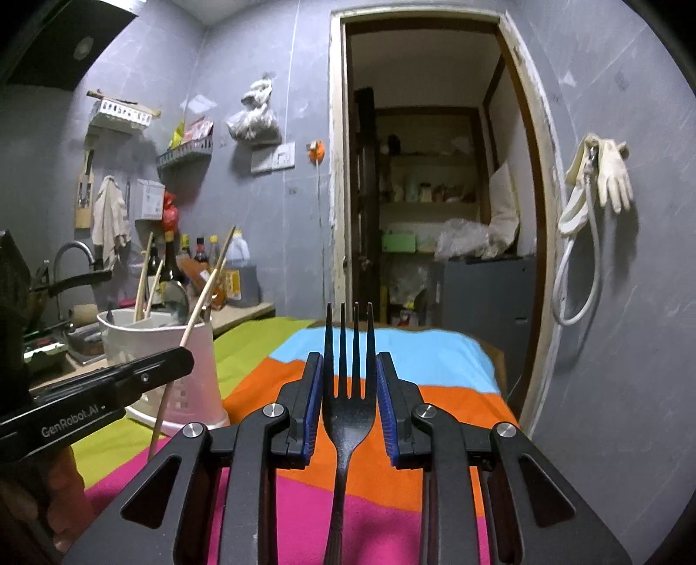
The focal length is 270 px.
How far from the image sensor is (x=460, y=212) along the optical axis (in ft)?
6.156

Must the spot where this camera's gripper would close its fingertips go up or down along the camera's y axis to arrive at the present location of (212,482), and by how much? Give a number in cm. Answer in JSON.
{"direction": "down", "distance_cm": 1.9}

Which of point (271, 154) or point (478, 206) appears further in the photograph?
point (478, 206)

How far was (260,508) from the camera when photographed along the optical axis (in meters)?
0.041

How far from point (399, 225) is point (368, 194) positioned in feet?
1.896

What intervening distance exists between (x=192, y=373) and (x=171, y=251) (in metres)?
0.753

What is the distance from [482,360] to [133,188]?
1.231m

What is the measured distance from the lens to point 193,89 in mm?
868

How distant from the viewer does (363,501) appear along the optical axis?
0.524 ft

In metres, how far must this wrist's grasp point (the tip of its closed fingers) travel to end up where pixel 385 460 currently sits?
0.149

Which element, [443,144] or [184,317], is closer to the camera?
[184,317]

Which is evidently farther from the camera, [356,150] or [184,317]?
[356,150]

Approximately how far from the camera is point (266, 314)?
0.877 m

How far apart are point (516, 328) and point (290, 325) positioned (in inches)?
40.60

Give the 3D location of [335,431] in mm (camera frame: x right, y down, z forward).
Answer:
(-4, 58, 99)

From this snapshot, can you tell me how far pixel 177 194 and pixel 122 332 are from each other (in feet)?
3.359

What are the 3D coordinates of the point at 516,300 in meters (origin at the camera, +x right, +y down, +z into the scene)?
(0.782, 0.048, 1.038)

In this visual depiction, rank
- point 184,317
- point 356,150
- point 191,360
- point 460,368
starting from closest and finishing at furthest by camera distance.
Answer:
1. point 191,360
2. point 184,317
3. point 460,368
4. point 356,150

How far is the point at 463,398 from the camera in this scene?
0.286 metres

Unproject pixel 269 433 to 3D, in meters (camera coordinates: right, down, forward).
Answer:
(-0.022, 0.041, 0.067)

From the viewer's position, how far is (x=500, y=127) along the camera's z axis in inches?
51.71

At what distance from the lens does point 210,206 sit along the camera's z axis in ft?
3.010

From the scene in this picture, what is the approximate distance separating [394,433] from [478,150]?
218.7 centimetres

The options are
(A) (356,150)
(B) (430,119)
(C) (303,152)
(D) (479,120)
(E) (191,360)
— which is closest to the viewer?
(E) (191,360)

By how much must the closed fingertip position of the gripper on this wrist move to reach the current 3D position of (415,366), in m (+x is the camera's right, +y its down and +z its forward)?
(0.103, 0.076, 0.250)

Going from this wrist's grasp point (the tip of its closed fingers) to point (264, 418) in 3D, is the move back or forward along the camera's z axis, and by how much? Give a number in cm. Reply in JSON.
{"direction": "back", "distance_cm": 5.7}

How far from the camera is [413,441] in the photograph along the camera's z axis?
69 mm
